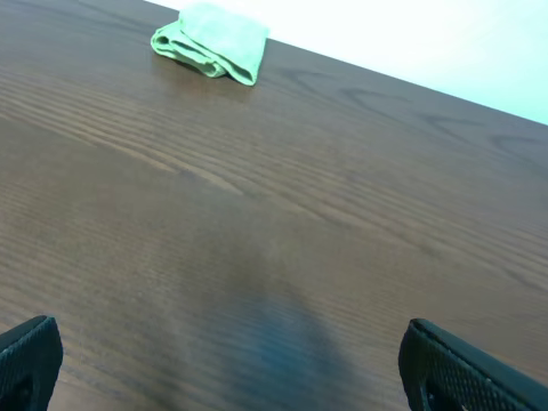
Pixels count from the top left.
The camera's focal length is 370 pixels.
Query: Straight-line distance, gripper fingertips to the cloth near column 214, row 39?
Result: About 41 centimetres straight-line.
